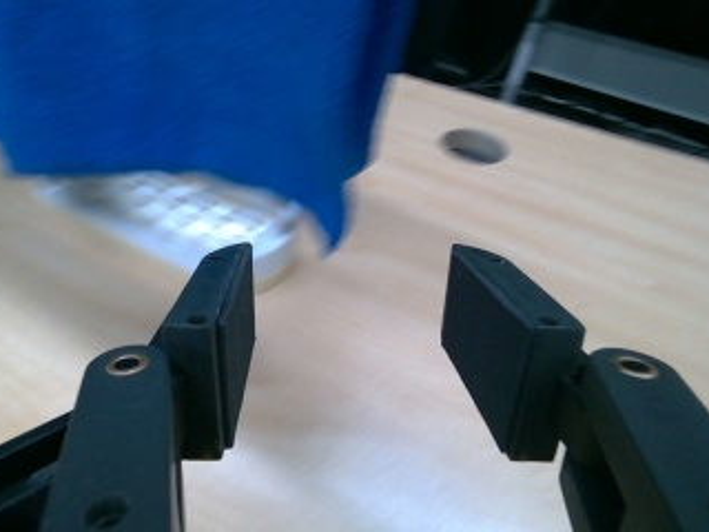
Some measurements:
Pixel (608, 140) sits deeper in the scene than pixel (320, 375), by 18.7 centimetres.
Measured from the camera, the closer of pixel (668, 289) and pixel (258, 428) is pixel (258, 428).
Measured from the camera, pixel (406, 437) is 20.2 centimetres away.
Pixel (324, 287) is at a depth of 25.5 centimetres.
